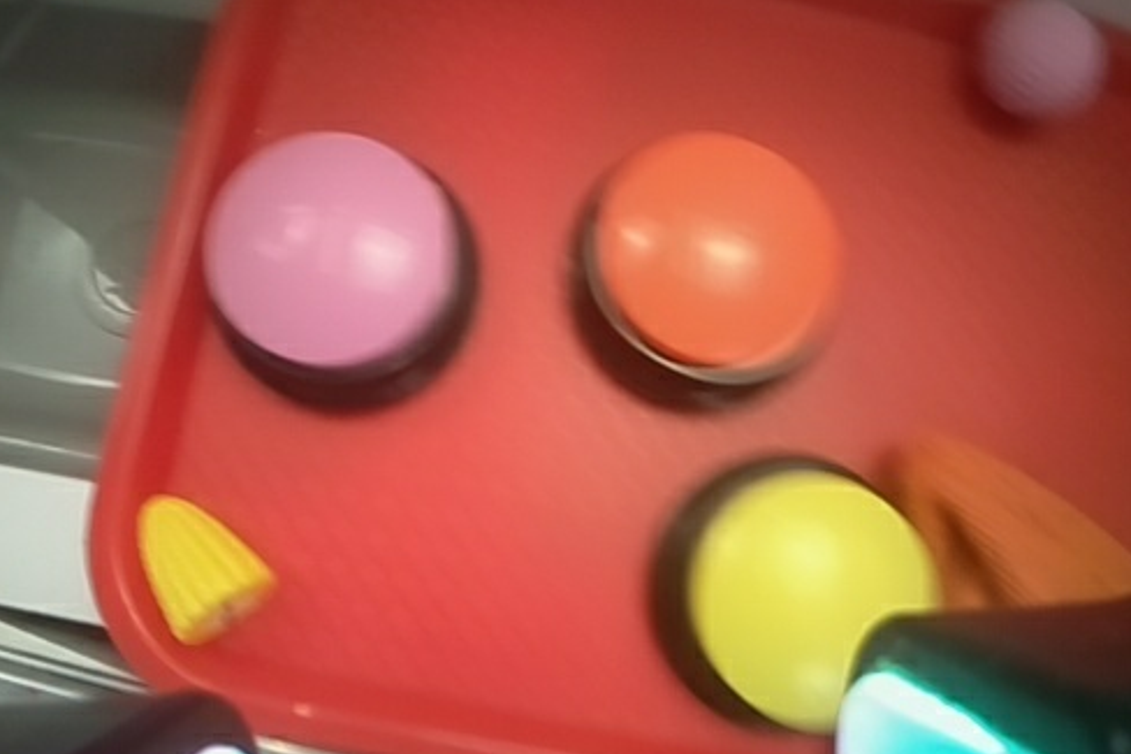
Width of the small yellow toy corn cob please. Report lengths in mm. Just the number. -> 31
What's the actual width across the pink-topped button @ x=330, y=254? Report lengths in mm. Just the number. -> 78
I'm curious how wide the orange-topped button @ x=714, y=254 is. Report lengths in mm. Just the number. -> 81
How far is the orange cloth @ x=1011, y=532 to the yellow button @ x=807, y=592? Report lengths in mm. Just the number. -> 75
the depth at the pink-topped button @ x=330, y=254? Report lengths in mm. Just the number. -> 221
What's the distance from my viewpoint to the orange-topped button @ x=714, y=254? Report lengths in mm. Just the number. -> 231
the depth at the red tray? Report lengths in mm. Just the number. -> 247
